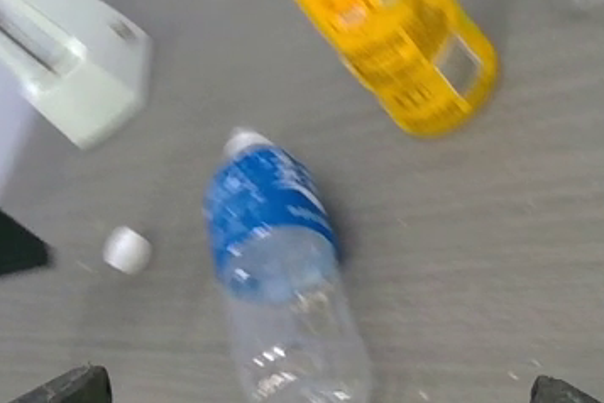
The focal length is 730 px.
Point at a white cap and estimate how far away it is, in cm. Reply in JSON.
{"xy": [127, 248], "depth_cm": 54.1}
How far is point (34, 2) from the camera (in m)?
0.610
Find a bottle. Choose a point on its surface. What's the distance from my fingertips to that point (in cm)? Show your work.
Where the fingertips would meet: at (313, 393), depth ≈ 14.9 cm
Bottle: at (296, 346), depth ≈ 36.2 cm
Forward = object depth - fingertip depth = 36.2 - 14.9 = 21.3 cm
Right of the fingertips ≈ -1.3 cm
Down from the fingertips ≈ 0.1 cm
Straight-line distance = √(forward² + right² + down²) = √(21.3² + (-1.3)² + 0.1²) = 21.3 cm
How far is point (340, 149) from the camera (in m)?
0.457
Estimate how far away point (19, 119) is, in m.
0.894
